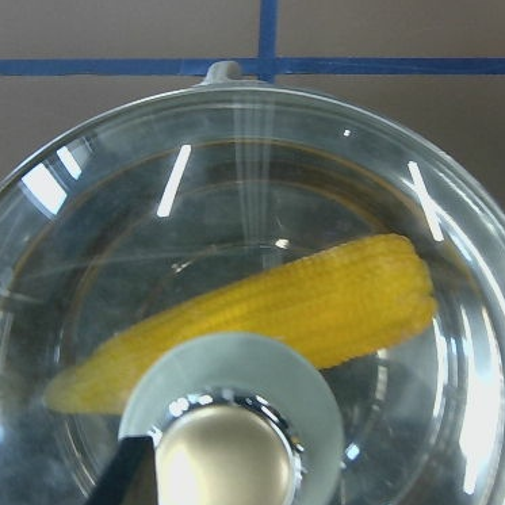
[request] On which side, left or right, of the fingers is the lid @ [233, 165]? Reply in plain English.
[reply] Aligning the TCP with the lid @ [233, 165] requires a shift to the left.
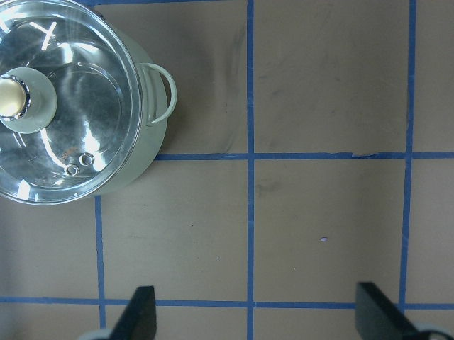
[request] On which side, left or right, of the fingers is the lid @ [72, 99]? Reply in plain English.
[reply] Aligning the TCP with the lid @ [72, 99] requires a shift to the left.
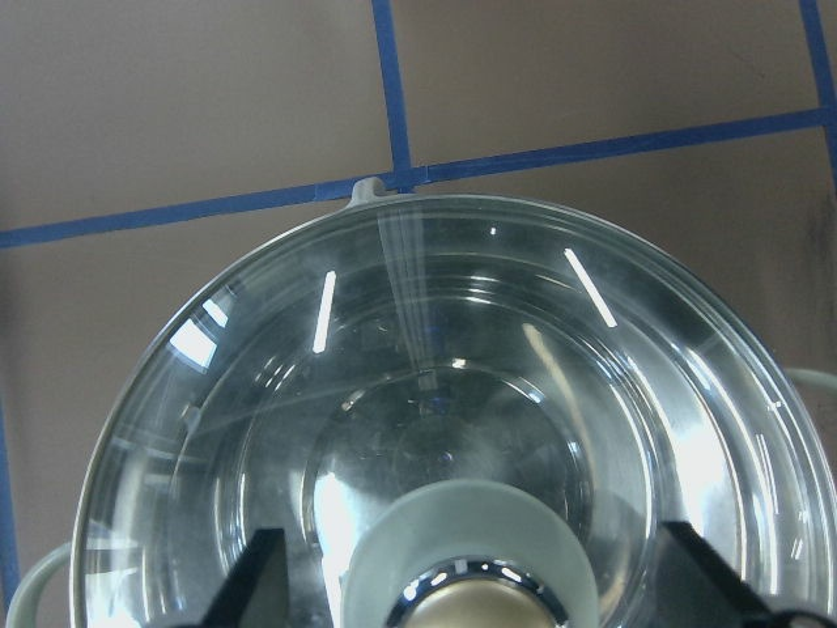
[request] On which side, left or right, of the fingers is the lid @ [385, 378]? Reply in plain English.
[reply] Aligning the TCP with the lid @ [385, 378] requires a shift to the left.
